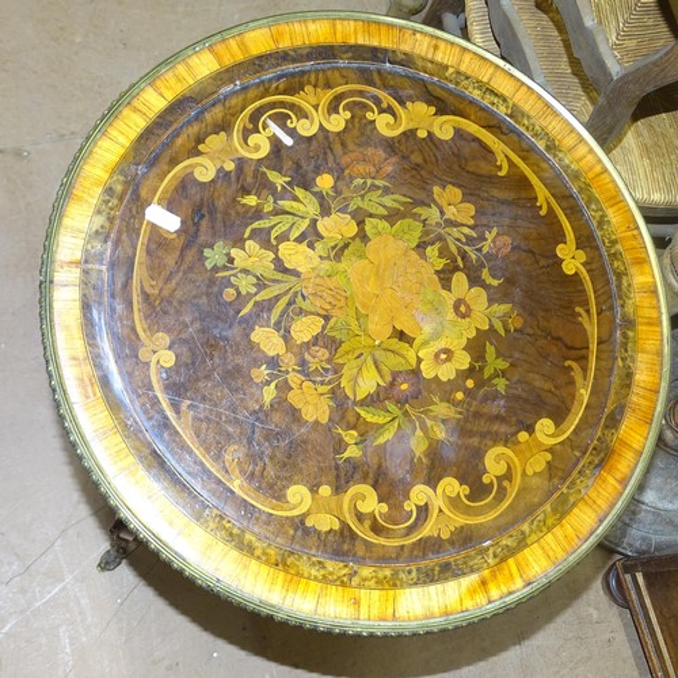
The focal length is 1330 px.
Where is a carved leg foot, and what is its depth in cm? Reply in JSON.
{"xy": [118, 547], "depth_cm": 134.8}
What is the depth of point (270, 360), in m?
1.074
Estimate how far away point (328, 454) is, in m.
1.067
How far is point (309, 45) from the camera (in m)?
1.105
